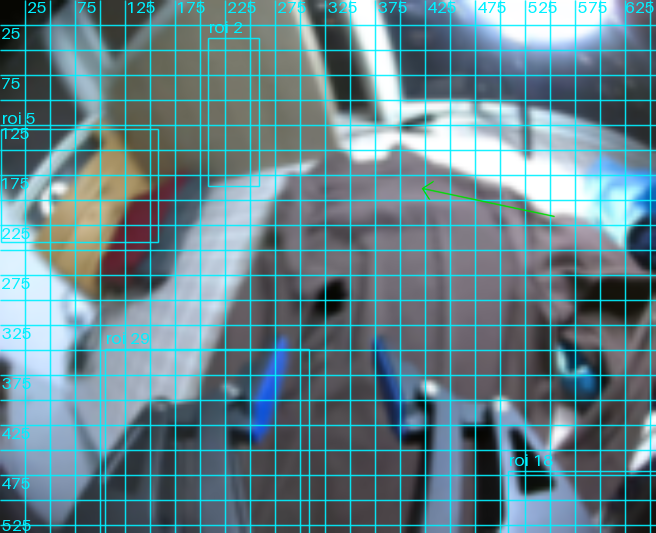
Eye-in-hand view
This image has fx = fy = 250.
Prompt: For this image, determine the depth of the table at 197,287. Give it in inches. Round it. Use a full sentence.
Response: In this image, the depth of the table at 197,287 is roughly 12 inches.

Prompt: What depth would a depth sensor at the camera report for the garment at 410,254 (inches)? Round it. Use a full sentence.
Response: The range from the camera to the garment at 410,254 is 8 inches.

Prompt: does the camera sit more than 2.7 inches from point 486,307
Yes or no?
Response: Yes

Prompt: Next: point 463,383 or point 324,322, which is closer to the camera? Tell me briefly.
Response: Depth-wise, of point 463,383 and point 324,322, the nearer is point 463,383.

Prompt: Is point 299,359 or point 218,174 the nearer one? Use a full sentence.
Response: Out of point 299,359 and point 218,174, closest to the camera is point 299,359.

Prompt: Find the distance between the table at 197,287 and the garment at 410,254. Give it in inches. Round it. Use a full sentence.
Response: The segment joining the table at 197,287 and the garment at 410,254 has a length of 11 inches.

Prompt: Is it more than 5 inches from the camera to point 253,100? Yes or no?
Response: Yes

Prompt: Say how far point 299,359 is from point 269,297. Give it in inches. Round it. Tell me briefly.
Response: The estimated distance from point 269,297 to point 299,359 is 3 inches.

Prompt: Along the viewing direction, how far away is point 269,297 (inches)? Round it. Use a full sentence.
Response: From where the picture was taken, point 269,297 is about 9 inches away.

